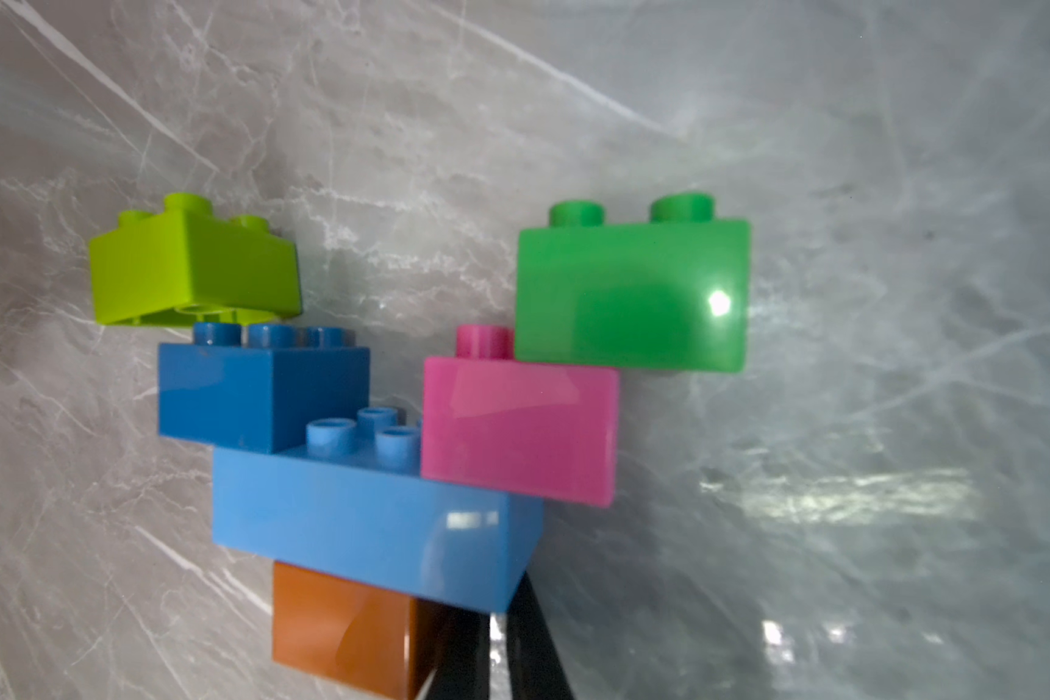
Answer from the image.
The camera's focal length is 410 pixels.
how far is it the lime green brick at (184, 267) to the pink brick at (517, 422) -> ~0.080 meters
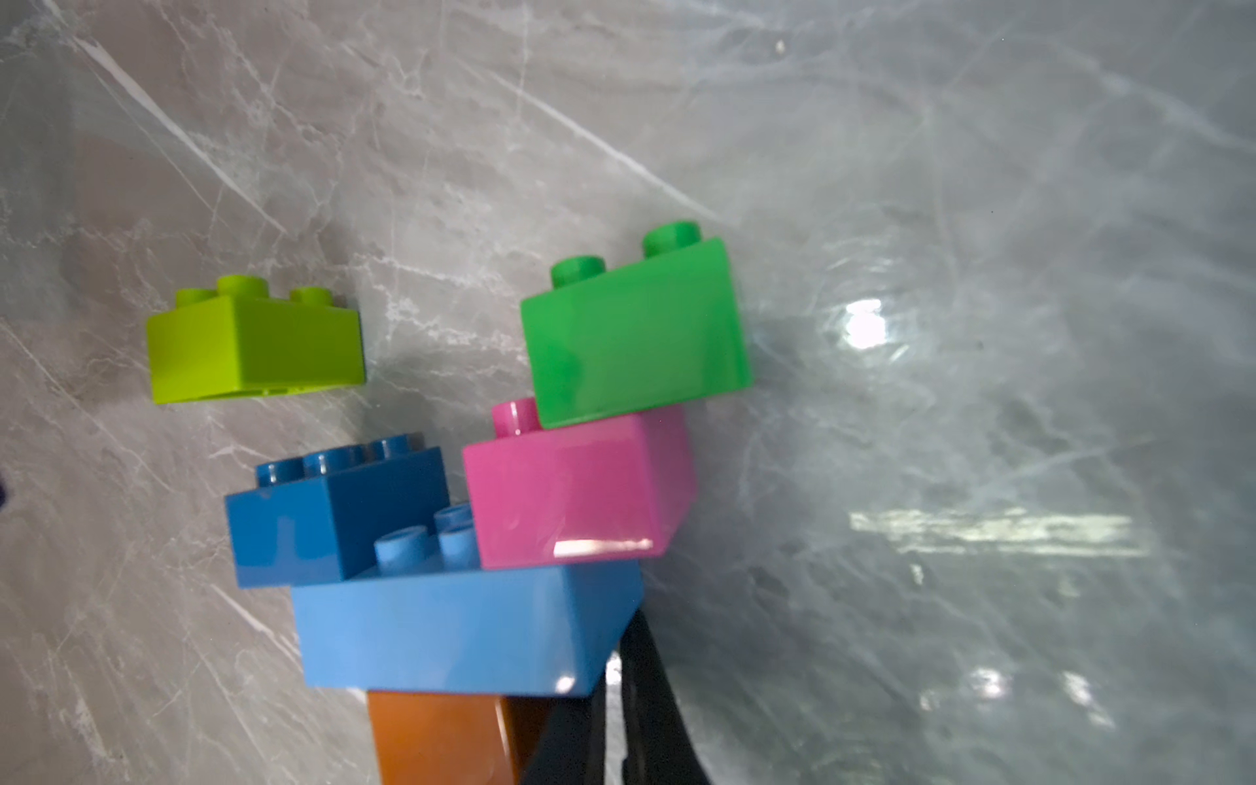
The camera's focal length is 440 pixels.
how far is it the lime green brick at (237, 345) to the pink brick at (586, 492) -> ~0.086 meters
